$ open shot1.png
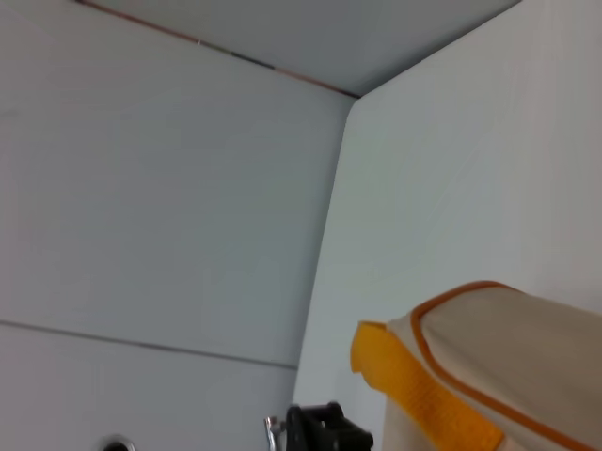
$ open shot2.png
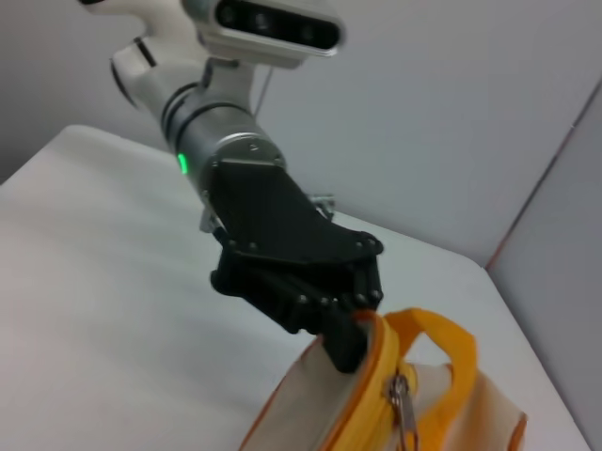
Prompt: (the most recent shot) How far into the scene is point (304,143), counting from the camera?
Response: 0.79 m.

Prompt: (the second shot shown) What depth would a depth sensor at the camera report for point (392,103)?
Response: 0.77 m.

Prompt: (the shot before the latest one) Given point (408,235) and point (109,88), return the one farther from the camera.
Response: Point (109,88).

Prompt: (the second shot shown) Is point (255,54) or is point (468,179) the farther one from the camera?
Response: Point (468,179).

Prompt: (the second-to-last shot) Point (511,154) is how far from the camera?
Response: 0.46 m.

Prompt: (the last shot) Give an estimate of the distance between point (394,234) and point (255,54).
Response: 0.52 m.

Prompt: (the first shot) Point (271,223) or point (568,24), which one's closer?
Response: Point (568,24).

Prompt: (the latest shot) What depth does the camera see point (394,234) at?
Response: 0.83 m.

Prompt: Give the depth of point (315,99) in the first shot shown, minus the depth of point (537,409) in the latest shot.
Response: 0.27 m.

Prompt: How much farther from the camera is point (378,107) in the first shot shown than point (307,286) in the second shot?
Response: 0.48 m.

